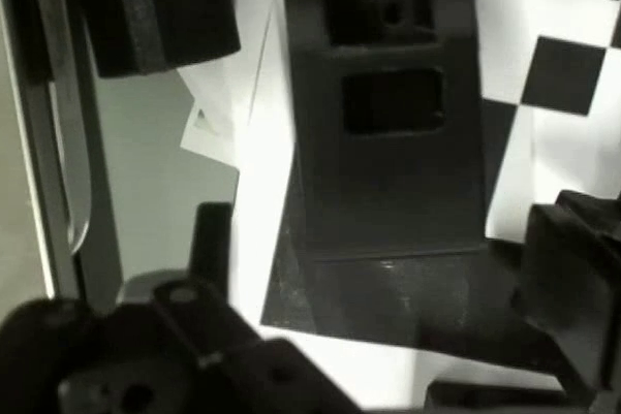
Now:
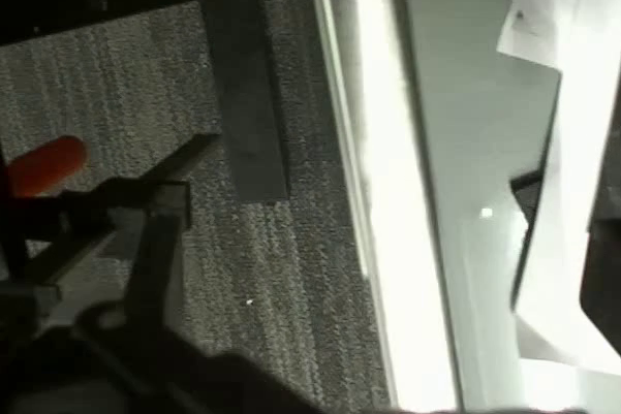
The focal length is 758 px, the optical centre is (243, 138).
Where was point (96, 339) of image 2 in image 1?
on the gripper
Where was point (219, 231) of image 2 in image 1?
hidden
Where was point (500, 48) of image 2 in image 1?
[183, 144]
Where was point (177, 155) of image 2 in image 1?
out of view
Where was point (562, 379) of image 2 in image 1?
out of view
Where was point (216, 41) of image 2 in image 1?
hidden
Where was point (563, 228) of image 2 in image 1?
hidden
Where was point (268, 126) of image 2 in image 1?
hidden
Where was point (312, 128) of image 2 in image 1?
hidden
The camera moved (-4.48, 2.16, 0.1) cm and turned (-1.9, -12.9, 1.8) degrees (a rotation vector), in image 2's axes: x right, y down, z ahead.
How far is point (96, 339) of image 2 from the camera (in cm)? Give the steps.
In image 1: it moves with the camera, so can't triangulate
Depth ≈ 11.0 cm
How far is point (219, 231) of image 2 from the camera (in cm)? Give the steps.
In image 1: hidden, so can't triangulate
Depth ≈ 108.5 cm
